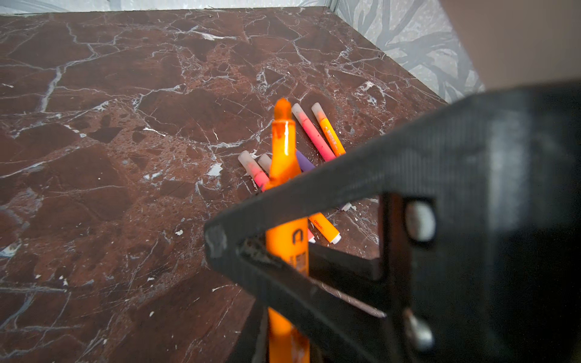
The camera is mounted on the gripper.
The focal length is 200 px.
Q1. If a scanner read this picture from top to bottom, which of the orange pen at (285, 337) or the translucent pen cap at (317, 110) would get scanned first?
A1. the translucent pen cap

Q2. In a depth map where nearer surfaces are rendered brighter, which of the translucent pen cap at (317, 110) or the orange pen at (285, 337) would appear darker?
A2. the translucent pen cap

